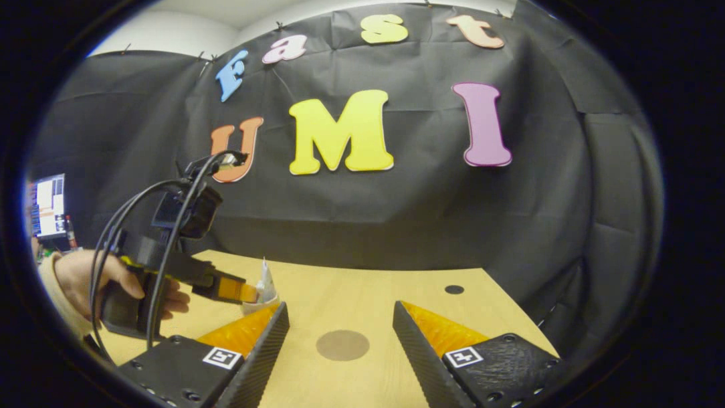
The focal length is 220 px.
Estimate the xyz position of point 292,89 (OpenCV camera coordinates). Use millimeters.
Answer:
(-265, -521, 705)

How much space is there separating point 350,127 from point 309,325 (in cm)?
63.6

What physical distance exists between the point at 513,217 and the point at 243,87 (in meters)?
1.26

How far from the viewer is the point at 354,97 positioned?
640 millimetres

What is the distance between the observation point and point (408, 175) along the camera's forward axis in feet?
1.99

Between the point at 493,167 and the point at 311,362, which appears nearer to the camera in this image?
the point at 311,362

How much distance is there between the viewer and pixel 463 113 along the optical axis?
1.745 feet

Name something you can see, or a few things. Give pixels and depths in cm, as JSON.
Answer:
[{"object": "coaster", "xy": [342, 344], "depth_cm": 31.2}]

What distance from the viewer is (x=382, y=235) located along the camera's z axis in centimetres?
64.0

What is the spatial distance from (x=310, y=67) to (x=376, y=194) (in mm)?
645

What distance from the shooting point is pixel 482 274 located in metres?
0.57

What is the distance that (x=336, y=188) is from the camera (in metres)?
0.66

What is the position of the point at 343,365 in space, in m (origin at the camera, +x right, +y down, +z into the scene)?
(-0.023, 0.297, 0.251)

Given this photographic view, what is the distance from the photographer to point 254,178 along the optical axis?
2.415 ft

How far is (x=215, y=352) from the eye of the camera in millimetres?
56

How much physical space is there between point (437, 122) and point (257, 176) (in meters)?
0.66

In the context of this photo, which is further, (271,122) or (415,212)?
(271,122)
